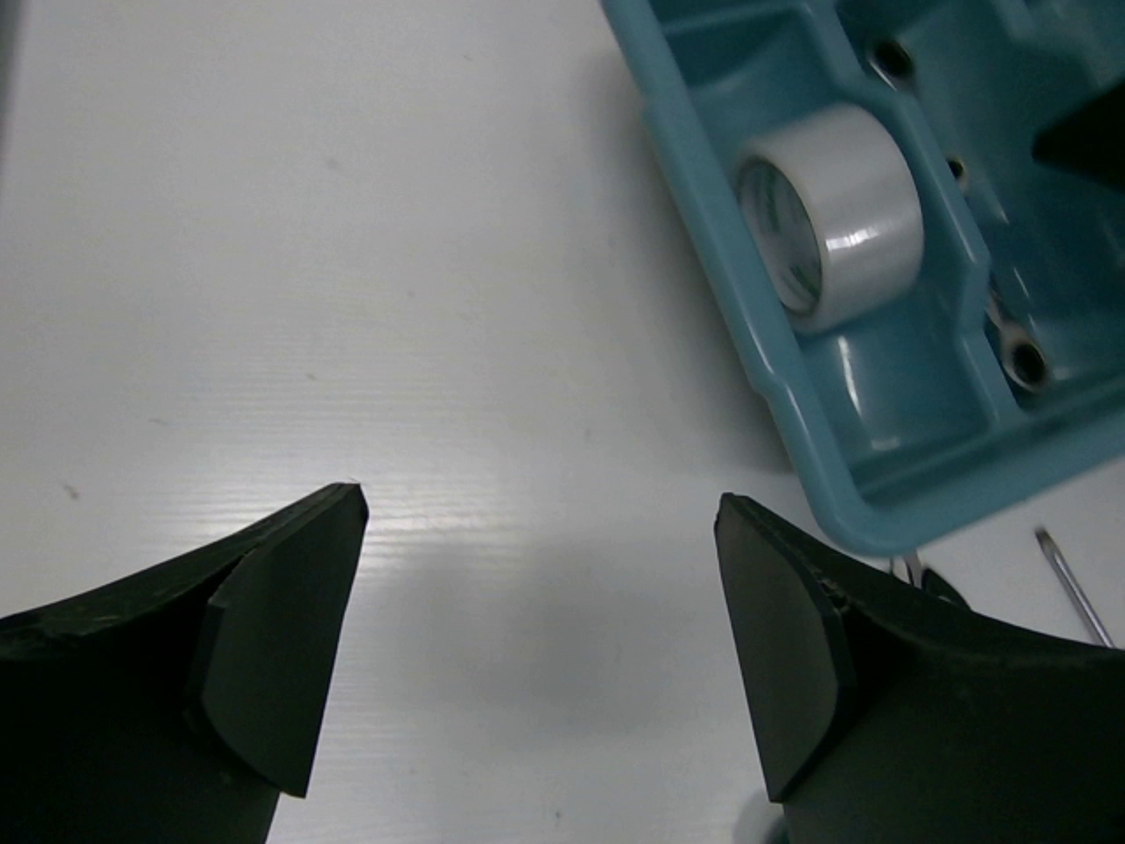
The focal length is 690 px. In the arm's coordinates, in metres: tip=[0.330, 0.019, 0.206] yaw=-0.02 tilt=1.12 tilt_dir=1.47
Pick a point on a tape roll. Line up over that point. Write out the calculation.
Tape roll: pixel (830, 203)
Spot straight below the gripper: (484, 551)
Gap right in the image ≈ 0.137 m
Gap up in the image ≈ 0.145 m
Image right, in the arm's axes = (cos(yaw), sin(yaw)) = (cos(-0.02), sin(-0.02)) = (1.000, -0.020)
Image up, in the arm's axes = (-sin(yaw), cos(yaw)) = (0.020, 1.000)
Move = gap right · image right + gap up · image up = 0.137 · (1.000, -0.020) + 0.145 · (0.020, 1.000) = (0.140, 0.142) m
Goal = tip + move = (0.330, 0.019) + (0.140, 0.142) = (0.470, 0.161) m
Distance to move = √(0.140² + 0.142²) = 0.199 m
Lined up already (within 0.02 m)? 0.199 ≥ 0.02, so no
